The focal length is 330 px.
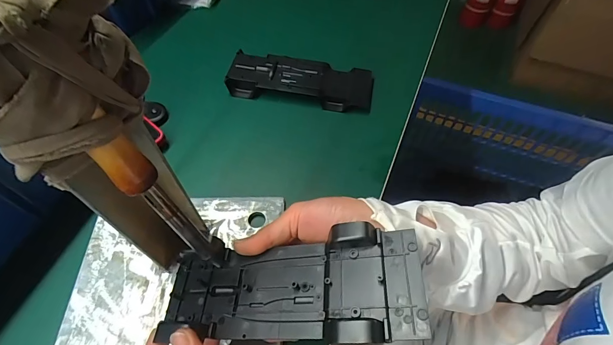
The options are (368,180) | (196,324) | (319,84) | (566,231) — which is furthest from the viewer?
(319,84)

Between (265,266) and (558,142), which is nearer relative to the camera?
(265,266)

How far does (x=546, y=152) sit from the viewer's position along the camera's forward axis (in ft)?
3.25

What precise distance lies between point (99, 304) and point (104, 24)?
26.2 centimetres

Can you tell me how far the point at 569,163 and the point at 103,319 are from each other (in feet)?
3.92

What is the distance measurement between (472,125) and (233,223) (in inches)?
35.23

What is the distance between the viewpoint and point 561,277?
31.2cm

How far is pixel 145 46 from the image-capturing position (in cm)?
59.0

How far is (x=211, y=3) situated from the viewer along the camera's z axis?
569 millimetres

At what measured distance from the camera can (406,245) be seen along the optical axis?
0.23 meters

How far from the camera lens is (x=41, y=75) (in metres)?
0.14

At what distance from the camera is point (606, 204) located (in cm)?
26.2

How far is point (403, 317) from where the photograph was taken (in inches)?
8.01

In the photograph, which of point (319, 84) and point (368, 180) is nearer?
point (368, 180)

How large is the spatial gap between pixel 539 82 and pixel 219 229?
1554 mm

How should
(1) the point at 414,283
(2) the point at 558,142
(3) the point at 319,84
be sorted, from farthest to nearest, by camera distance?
(2) the point at 558,142
(3) the point at 319,84
(1) the point at 414,283

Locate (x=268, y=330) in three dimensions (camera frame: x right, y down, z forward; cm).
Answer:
(-2.6, 10.9, 22.9)

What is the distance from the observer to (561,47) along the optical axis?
132.1 cm

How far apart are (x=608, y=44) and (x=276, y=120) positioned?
1501mm

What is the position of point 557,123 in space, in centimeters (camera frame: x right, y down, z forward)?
(67.3, -13.1, 88.9)

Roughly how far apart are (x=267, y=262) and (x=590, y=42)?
1.64 m

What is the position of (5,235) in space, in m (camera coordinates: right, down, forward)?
(-0.292, 0.061, 0.321)

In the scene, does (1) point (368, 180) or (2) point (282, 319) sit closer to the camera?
(2) point (282, 319)
